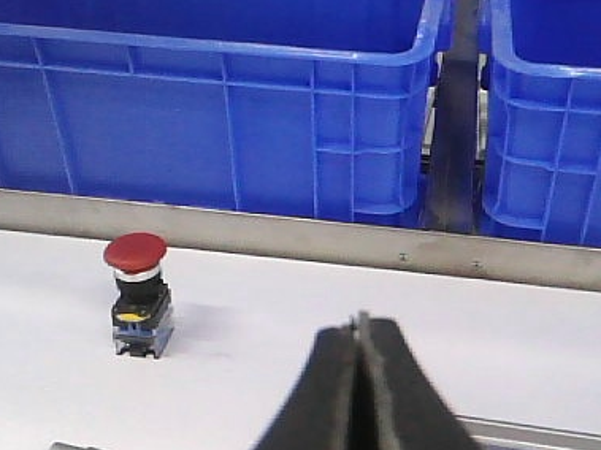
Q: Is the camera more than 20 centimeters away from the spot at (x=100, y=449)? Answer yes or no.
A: Yes.
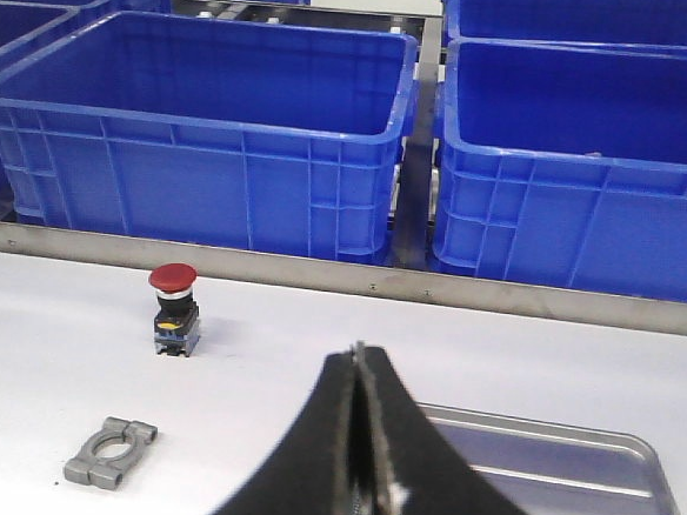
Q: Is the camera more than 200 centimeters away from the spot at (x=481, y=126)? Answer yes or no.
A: No.
